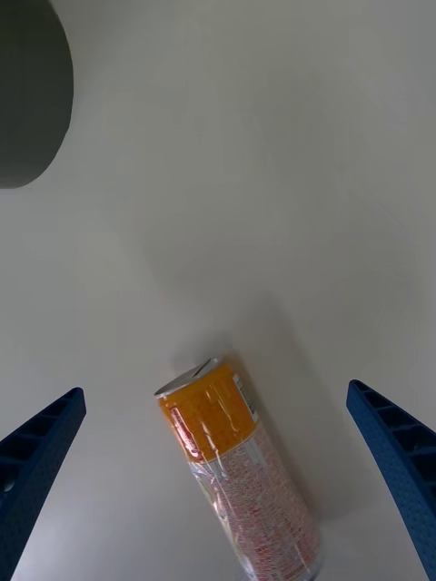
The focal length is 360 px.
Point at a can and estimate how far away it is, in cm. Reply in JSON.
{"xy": [238, 469], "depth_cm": 19.8}
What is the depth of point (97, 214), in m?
0.272
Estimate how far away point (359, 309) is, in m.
0.205
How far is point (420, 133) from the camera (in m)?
0.180
